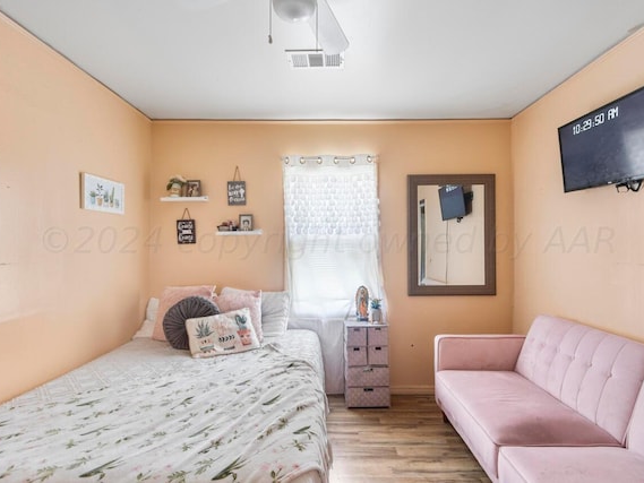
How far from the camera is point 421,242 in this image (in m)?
3.43

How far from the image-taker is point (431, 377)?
3436mm

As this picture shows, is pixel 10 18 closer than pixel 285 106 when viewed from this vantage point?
Yes

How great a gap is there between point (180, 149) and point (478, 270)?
3.04 meters

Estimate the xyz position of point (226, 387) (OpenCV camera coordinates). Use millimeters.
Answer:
(-514, 791, 1976)

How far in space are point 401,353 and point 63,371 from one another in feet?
8.67

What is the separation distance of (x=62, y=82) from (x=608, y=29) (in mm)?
3250

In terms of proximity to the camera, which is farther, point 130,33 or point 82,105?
point 82,105

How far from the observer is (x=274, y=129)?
3476 mm

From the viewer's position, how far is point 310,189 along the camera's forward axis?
11.3 ft

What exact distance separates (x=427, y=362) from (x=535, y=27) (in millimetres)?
2747

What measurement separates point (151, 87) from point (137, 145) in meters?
0.66

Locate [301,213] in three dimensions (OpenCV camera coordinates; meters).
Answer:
(-0.19, -0.27, 3.44)

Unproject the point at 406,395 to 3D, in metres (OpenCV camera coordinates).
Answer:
(0.80, 1.44, 3.38)

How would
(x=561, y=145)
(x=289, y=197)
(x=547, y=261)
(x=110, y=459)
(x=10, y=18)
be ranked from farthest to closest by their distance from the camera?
(x=289, y=197) → (x=547, y=261) → (x=561, y=145) → (x=10, y=18) → (x=110, y=459)

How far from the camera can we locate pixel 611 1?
175 cm

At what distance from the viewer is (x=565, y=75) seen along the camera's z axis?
8.31 ft

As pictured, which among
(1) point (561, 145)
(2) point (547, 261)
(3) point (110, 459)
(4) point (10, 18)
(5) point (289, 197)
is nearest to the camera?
(3) point (110, 459)

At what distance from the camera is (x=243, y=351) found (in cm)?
263

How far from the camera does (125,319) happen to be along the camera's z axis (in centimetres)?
307

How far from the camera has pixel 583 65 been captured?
2.39 m

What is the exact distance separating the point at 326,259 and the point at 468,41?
81.1 inches

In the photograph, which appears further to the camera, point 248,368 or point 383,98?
point 383,98
